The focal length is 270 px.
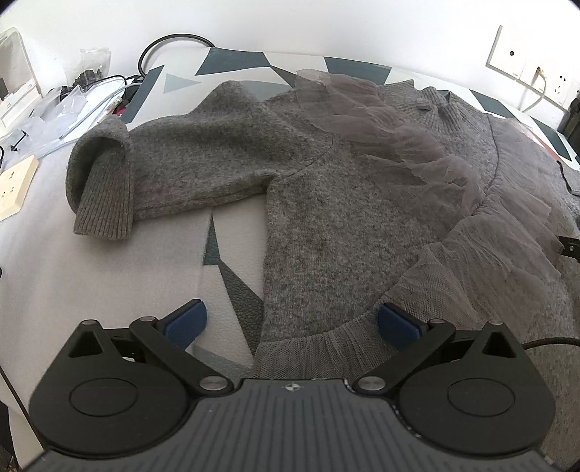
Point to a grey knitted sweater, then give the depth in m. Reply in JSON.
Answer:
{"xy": [348, 218], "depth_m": 0.181}

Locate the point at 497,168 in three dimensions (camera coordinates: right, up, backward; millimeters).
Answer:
(223, 78, -221)

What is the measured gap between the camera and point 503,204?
0.19 metres

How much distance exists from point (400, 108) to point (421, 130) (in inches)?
2.15

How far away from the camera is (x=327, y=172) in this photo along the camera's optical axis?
0.20 m

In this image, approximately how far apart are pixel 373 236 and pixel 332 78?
19.9cm

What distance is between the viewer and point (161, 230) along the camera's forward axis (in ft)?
0.60

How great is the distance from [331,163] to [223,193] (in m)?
0.09

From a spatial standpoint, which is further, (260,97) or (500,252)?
(260,97)

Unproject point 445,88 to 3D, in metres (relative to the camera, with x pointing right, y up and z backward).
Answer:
(0.251, 0.248, -0.335)

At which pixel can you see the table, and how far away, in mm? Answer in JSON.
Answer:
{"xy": [91, 283], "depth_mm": 159}

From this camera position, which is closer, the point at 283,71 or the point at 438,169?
the point at 438,169

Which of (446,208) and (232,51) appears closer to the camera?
(446,208)

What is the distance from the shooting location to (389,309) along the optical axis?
123 mm

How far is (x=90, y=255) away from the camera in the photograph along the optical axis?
0.17 meters

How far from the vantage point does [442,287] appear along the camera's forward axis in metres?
0.15

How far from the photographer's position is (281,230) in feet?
0.57

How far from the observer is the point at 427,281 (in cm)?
15.1

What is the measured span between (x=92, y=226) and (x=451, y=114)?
381 millimetres
